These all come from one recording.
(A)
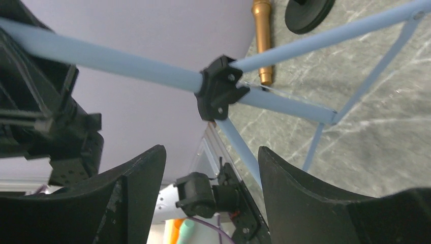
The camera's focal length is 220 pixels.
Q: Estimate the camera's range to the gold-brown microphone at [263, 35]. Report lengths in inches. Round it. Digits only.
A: 20
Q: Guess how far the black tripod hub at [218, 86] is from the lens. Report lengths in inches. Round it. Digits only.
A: 8
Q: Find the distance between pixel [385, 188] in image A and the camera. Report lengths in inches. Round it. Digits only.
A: 11
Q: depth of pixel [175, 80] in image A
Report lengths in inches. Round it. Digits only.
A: 8
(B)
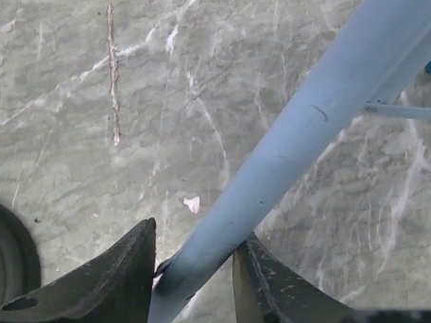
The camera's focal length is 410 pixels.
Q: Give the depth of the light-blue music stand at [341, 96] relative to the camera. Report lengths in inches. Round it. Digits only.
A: 3
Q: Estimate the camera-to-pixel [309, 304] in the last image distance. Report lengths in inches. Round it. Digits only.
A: 3
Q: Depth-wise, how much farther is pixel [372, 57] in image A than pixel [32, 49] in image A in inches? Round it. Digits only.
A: 6
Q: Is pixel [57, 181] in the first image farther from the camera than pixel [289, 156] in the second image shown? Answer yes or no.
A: yes
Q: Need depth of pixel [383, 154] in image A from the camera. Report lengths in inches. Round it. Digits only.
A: 11
